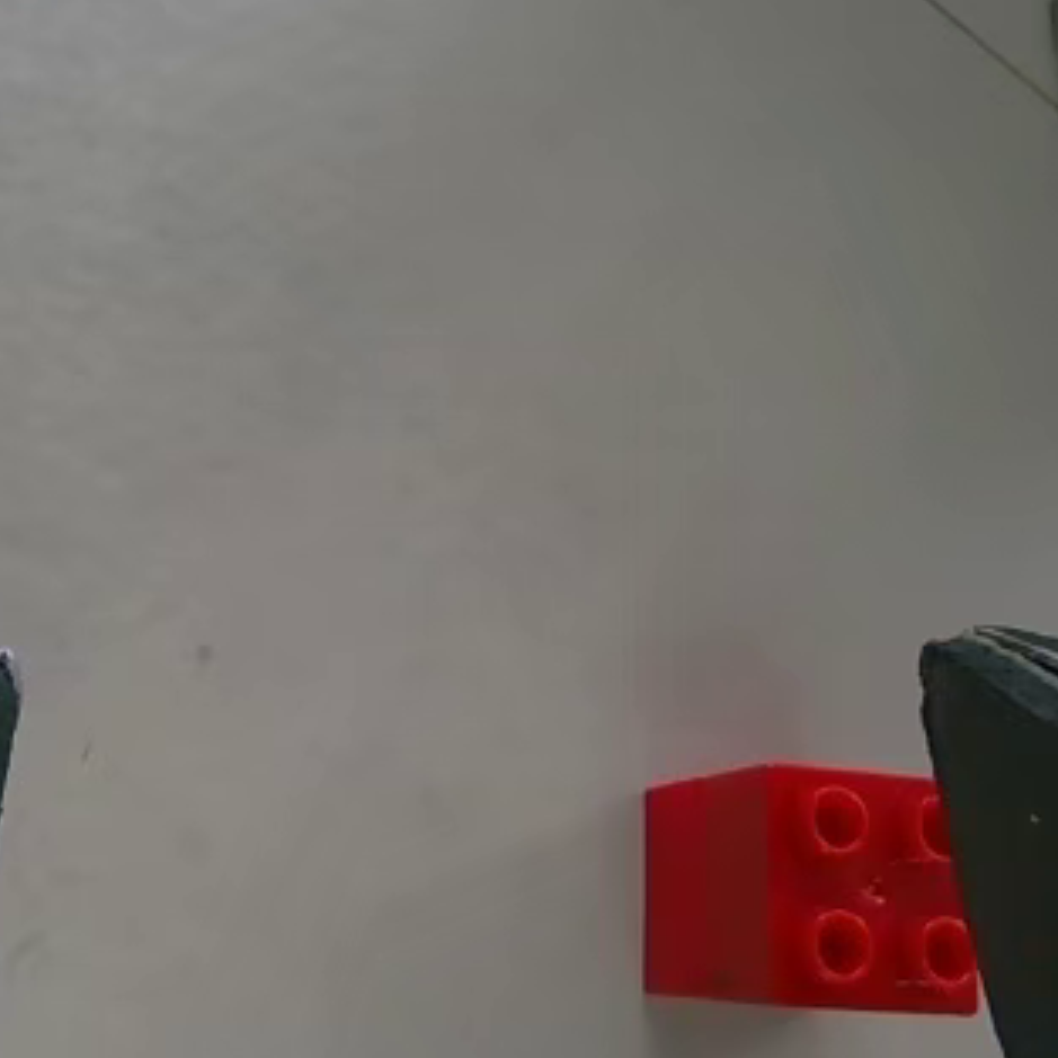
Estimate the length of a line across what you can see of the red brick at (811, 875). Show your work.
True size ~ 3.1 cm
Edges: (811, 765), (811, 1008)
Size in the image = 1008 - 765 = 243 px
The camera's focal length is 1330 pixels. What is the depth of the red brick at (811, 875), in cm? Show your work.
Depth = focal length * true size / size in the image = 1330 * 3.1 / 243 = 17.0 cm
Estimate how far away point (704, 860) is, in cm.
18.5
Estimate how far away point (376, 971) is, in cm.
18.1
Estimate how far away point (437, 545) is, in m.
0.20
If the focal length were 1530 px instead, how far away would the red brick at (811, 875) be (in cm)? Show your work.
Depth = focal length * true size / size in the image = 1530 * 3.1 / 243 = 19.5 cm
